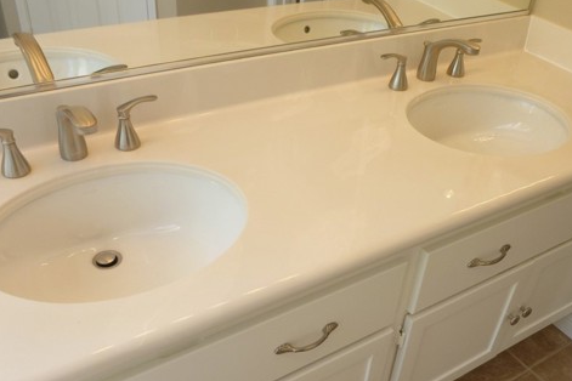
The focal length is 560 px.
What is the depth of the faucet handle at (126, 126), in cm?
109.4
